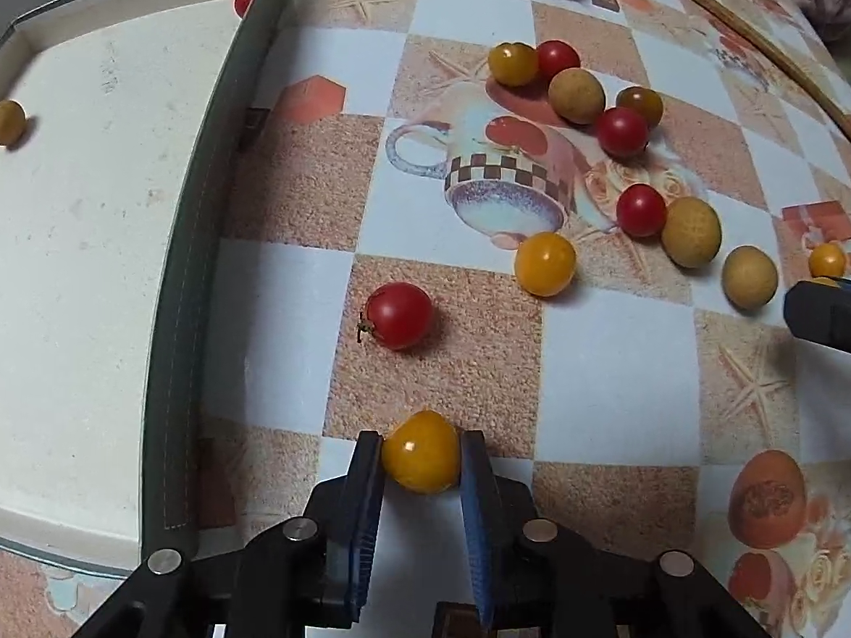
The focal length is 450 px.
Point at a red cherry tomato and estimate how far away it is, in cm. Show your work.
Location: (400, 310)
Endpoints: (364, 306), (431, 324)
Size in pixels = sqrt((431 - 364)^2 + (324 - 306)^2) = 69 px
Physical size: about 2.0 cm
Depth = focal length * physical size / size in pixels = 450 * 2.0 / 69 = 13.0 cm
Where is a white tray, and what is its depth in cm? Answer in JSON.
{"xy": [98, 221], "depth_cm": 14.0}
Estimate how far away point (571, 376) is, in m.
0.142
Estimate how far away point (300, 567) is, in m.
0.073
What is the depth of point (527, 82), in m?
0.171
